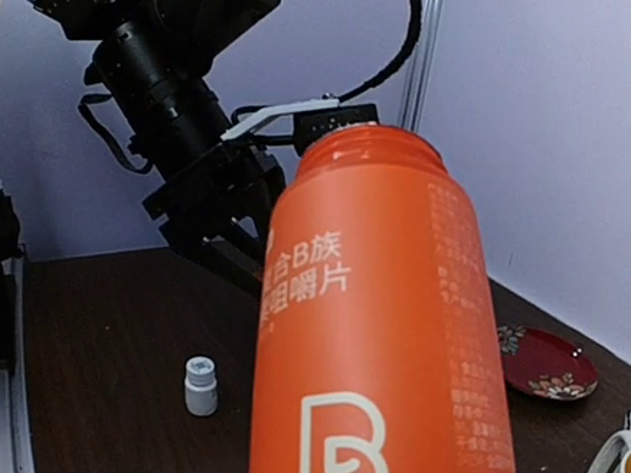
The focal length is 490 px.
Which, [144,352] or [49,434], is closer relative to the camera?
[49,434]

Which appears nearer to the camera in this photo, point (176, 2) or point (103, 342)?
point (176, 2)

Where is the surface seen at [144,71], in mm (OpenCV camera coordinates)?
(-106, -100, 277)

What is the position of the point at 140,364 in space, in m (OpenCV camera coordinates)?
(-0.186, 0.130, 0.480)

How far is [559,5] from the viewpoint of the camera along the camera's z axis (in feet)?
2.170

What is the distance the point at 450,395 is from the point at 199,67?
0.854ft

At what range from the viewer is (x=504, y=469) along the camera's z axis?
0.073m

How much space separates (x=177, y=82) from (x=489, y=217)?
67.0cm

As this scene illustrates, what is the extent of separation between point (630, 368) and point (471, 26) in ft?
2.143

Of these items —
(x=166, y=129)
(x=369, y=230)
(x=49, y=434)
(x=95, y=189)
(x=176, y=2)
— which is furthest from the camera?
(x=95, y=189)

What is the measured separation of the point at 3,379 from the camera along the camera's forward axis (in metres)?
0.415

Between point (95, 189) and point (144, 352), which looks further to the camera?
point (95, 189)

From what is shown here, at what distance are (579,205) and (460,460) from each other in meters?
0.713

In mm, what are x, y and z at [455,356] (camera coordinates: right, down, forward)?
(24, 21, 79)

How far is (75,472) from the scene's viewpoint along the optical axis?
0.336m

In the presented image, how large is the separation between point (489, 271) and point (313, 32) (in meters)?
0.525

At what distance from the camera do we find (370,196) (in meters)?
0.096

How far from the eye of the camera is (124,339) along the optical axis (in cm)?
51.6

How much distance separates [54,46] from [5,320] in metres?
0.383

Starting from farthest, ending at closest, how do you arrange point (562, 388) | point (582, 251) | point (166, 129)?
point (582, 251), point (562, 388), point (166, 129)

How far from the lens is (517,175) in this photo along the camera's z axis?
2.508 feet

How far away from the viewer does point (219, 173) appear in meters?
0.270

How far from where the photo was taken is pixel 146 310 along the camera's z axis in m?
0.577
